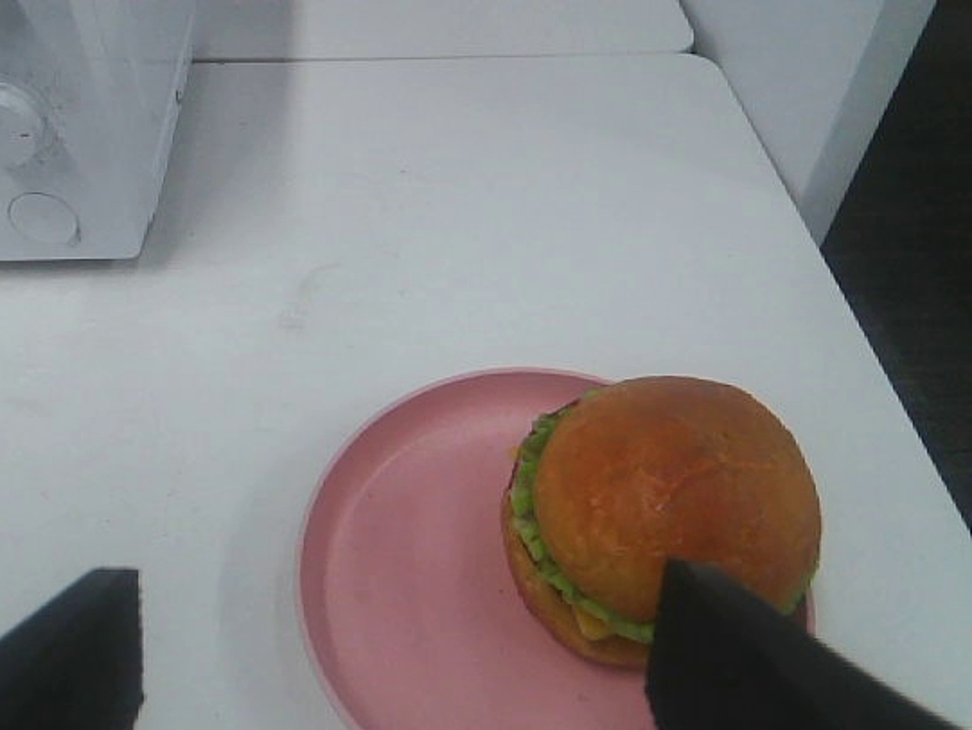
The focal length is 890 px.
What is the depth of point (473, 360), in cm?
48.2
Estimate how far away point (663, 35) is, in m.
0.703
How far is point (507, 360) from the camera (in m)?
0.483
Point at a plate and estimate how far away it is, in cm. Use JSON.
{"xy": [415, 630], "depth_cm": 37.6}
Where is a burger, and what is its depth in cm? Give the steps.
Position in the image: (658, 488)
Endpoints: (511, 567), (805, 460)
Span in the image = √((805 - 511)² + (567 - 460)²) = 313 px
Real span ≈ 11.7 cm
Distance from the camera = focal length × real span / span in the image = 890 × 11.7 / 313 = 33.3 cm
